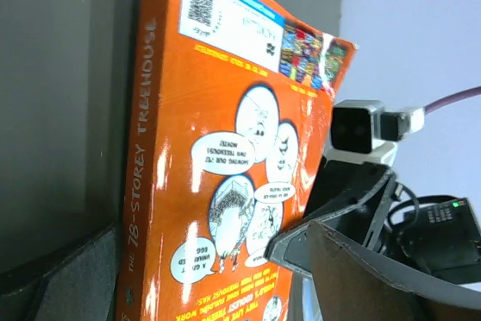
Q1. Give the along-axis distance from the fingertip plane to the cover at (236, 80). I need it in centimetres. Answer in JSON.
A1. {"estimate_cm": 5.1}

Q2. Which direction and how far sideways to align the fingertips with the cover (centimetres)? Answer in JSON. Positive means right.
A2. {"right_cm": 1.1}

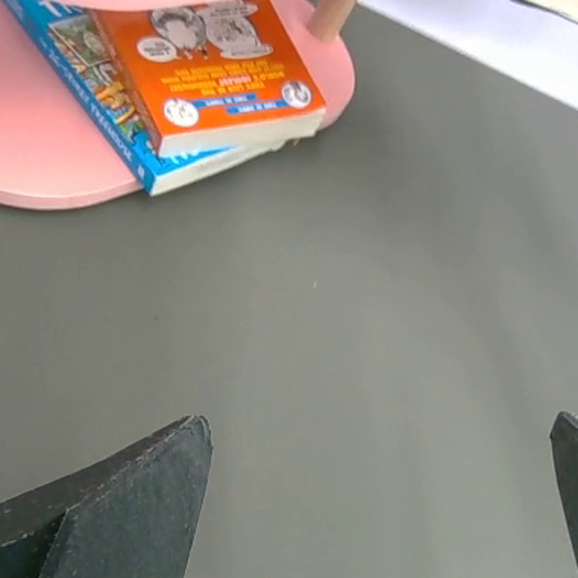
Q3. Give the along-axis distance from the fingertip plane to the blue book. I need it in centimetres. Answer in JSON.
A3. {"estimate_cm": 35.0}

Q4. Which direction and how far sideways to align the fingertips with the blue book (centimetres)? Answer in JSON. Use signs: + is right.
A4. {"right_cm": -22.3}

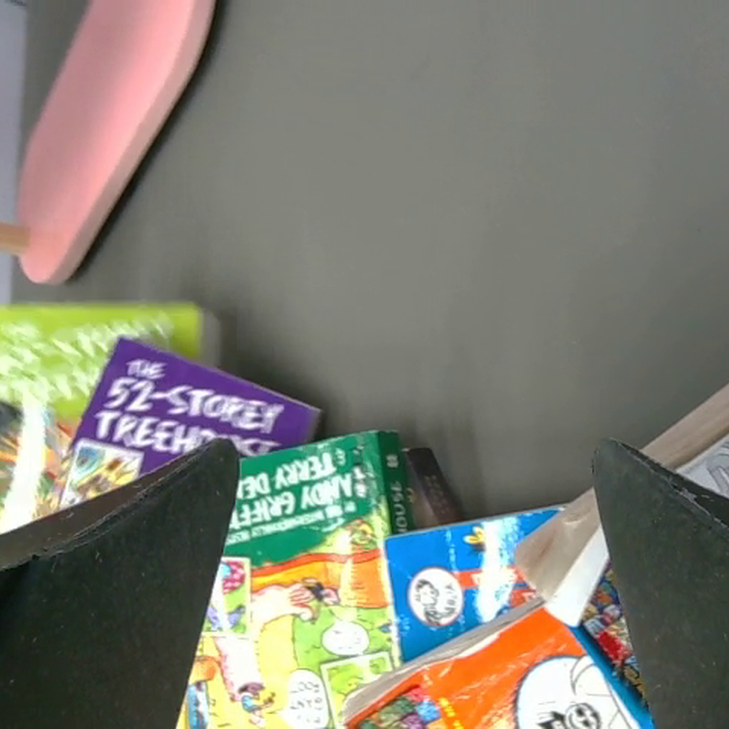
Q5. Give the along-axis distance from the fingertip plane to the green book at (43, 350). I need it in centimetres. Answer in JSON.
A5. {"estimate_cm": 16.4}

Q6. Which direction and how far sideways to align the fingertips with the green book at (43, 350) (centimetres)? Answer in JSON. Count right as positive.
A6. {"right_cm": -23.5}

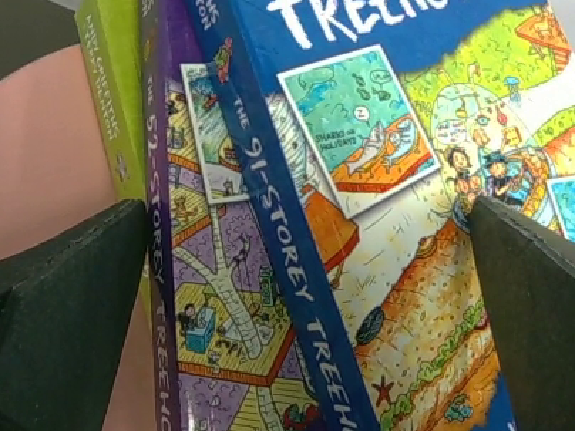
Q7. Give the along-axis distance from the fingertip plane to the blue book at (399, 78). I need it in centimetres. Answer in JSON.
A7. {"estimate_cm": 2.8}

Q8. Which direction and how far sideways to align the fingertips with the blue book at (399, 78) (centimetres)? Answer in JSON. Count right as positive.
A8. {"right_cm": 2.5}

